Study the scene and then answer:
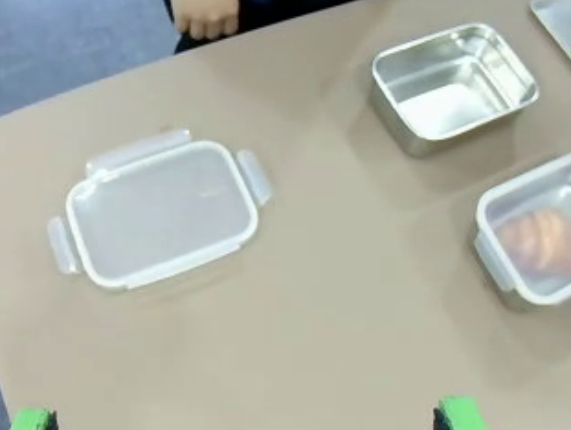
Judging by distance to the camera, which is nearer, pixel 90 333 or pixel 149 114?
pixel 90 333

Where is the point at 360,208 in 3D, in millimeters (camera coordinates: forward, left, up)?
(715, -81, 7)

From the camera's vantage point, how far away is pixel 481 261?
70.0 centimetres

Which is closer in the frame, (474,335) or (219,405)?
(219,405)

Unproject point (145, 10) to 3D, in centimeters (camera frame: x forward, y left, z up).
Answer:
(197.1, 42.7, 63.8)

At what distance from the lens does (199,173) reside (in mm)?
710

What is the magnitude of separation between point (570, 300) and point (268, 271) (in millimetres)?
336

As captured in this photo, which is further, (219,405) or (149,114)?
(149,114)

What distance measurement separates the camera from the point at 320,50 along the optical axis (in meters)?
0.81

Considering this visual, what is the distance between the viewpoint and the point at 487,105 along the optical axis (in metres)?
0.80

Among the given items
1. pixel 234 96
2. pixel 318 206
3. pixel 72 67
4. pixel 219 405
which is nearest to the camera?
pixel 219 405

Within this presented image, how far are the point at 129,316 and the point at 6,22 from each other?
1.63 meters

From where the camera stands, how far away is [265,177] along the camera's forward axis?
716 millimetres

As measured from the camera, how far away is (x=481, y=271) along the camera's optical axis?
69.8 centimetres

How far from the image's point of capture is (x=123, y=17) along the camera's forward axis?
6.399 feet

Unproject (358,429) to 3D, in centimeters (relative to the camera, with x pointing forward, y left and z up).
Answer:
(61.2, -7.2, -20.3)

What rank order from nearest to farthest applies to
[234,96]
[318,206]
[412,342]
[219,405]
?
[219,405] < [412,342] < [318,206] < [234,96]

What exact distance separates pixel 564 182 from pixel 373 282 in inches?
10.43

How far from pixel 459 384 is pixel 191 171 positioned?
1.171 feet

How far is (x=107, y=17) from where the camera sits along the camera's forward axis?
1.95 m

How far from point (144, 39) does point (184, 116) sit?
4.198ft

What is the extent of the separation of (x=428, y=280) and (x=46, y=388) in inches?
15.83

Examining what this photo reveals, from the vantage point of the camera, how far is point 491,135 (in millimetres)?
777
